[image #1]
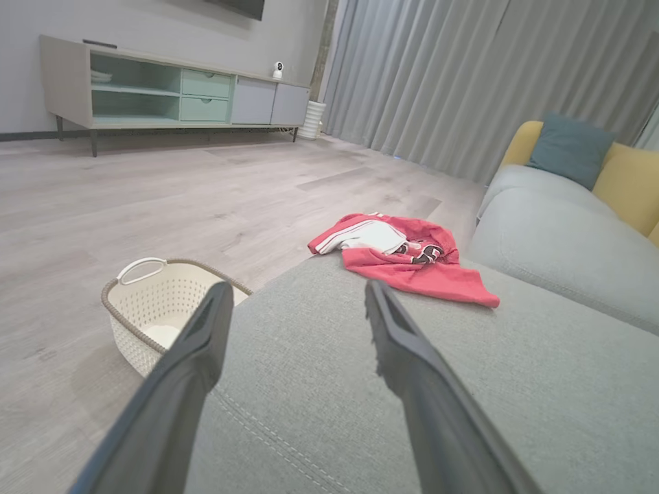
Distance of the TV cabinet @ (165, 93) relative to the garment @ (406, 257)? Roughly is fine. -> Approx. 2.0 meters
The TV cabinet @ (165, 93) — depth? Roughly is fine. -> Approx. 1.9 meters
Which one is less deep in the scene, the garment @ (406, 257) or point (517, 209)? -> The garment @ (406, 257)
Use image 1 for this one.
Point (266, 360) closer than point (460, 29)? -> Yep
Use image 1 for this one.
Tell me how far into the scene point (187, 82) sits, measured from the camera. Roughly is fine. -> Approx. 1.9 meters
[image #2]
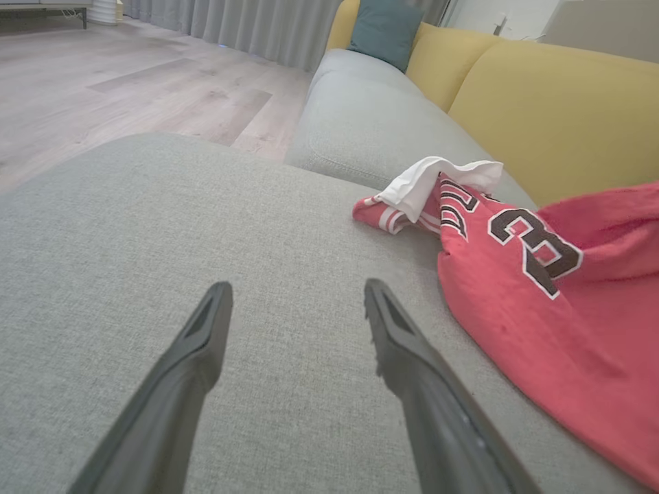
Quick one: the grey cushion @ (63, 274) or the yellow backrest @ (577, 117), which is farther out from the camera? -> The yellow backrest
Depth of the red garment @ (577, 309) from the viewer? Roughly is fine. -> Approx. 0.3 meters
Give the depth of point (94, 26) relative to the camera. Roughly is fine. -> Approx. 2.4 meters
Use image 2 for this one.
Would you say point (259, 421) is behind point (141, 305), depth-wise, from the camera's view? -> Nope
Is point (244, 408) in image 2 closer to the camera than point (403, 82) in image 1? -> Yep
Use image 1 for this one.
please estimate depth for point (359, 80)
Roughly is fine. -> Approx. 3.9 meters
